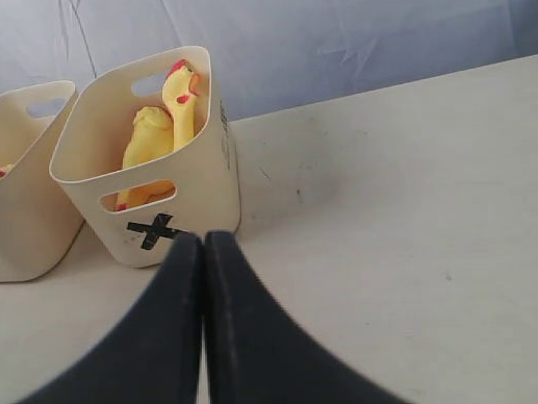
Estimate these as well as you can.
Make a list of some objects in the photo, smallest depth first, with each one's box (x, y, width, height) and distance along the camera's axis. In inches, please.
beige storage bin: [50, 47, 190, 221], 24.0 in
yellow rubber chicken: [116, 106, 58, 105], 25.2 in
yellow rubber chicken: [162, 59, 37, 92], 25.7 in

